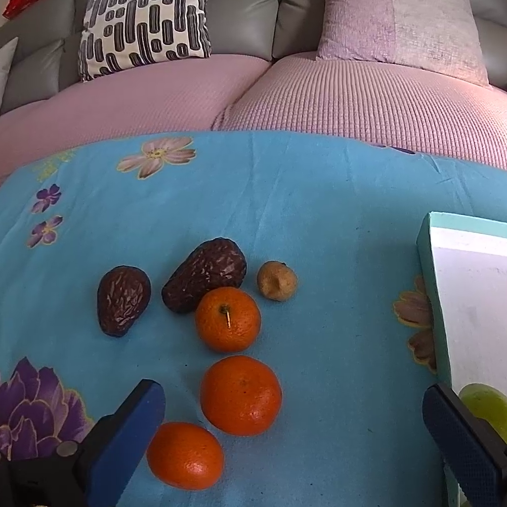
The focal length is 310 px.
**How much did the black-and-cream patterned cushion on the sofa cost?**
The photo can't show what the cushion cost.

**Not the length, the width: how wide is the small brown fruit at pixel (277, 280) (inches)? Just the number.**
1.0

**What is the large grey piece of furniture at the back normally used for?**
It is a sofa, normally used for sitting or lounging on.

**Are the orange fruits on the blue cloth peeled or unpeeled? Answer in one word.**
Unpeeled

